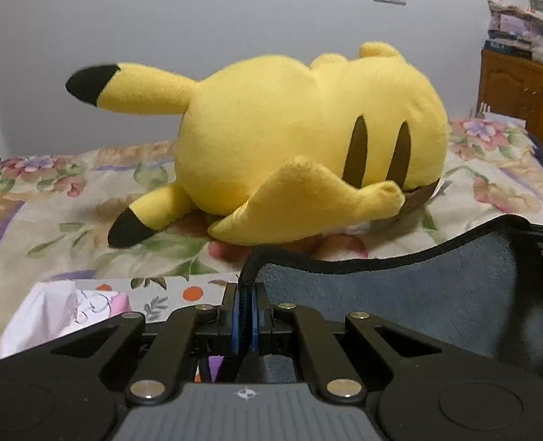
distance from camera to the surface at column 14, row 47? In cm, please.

104.1

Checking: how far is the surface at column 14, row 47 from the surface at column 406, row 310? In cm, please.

175.8

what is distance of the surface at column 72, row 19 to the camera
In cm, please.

105.6

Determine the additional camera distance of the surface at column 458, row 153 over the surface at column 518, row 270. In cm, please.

44.6

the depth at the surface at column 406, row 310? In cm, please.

21.6

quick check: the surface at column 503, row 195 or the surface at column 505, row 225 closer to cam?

surface at column 505, row 225

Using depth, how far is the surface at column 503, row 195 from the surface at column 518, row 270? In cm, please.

39.0

